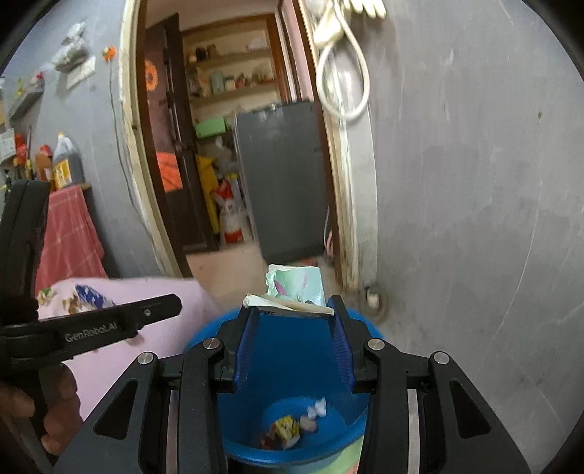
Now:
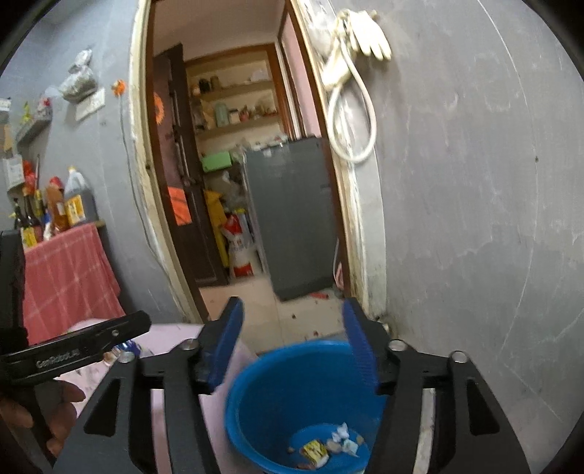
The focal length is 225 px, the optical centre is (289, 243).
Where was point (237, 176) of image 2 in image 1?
[230, 141]
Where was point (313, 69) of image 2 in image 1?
[307, 31]
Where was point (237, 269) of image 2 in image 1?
[227, 235]
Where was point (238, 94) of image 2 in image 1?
[235, 62]
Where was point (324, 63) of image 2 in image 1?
[317, 23]
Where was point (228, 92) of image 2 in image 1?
[225, 60]
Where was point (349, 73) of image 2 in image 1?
[342, 31]
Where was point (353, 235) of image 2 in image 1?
[343, 198]
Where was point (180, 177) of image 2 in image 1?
[172, 142]
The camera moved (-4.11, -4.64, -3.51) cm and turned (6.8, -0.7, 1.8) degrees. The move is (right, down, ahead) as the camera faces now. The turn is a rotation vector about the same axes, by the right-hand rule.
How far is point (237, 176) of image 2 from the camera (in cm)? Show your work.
Match in image 1: (230, 141)
Lens distortion: too large to triangulate
Depth by eye ≈ 159.5 cm
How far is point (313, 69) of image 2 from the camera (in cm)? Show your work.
Match in image 1: (307, 31)
Lens distortion: too large to triangulate
Depth by eye ≈ 65.9 cm
